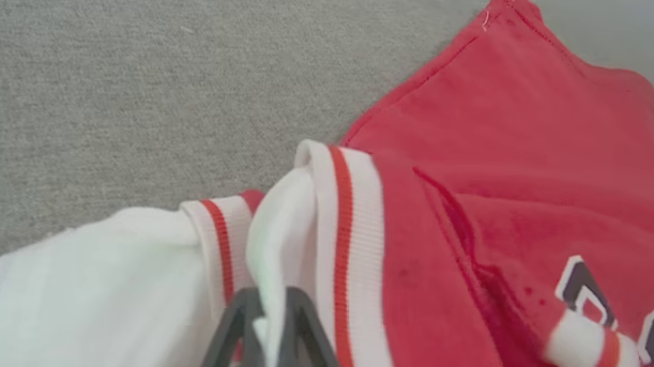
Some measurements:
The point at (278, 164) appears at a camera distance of 163 mm.
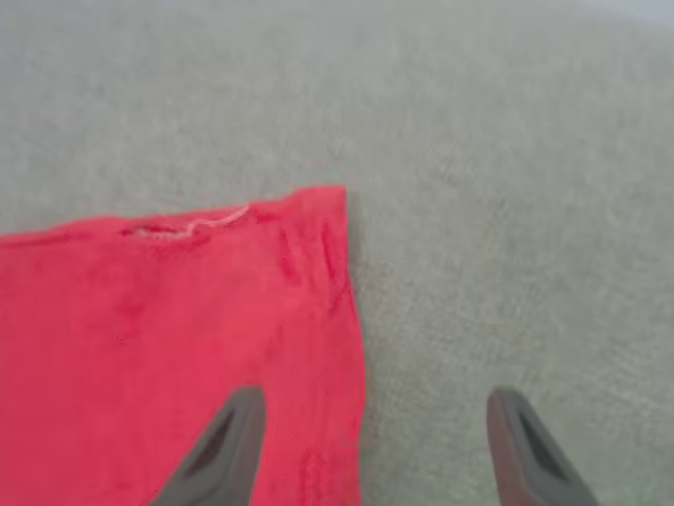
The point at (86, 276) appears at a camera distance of 216 mm.
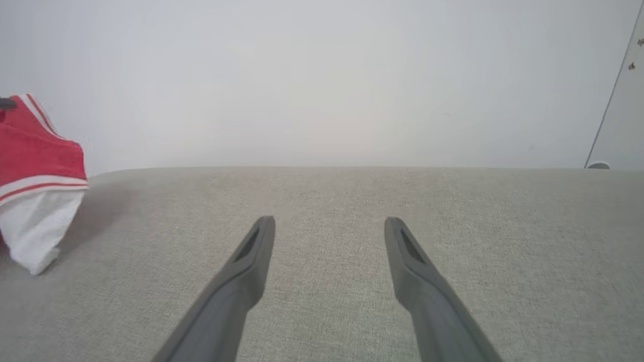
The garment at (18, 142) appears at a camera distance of 273 mm.
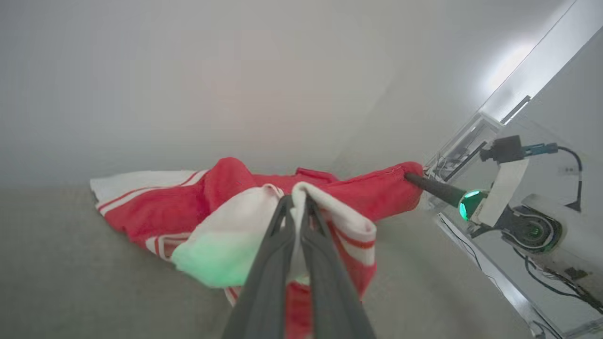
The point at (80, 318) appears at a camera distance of 146 mm.
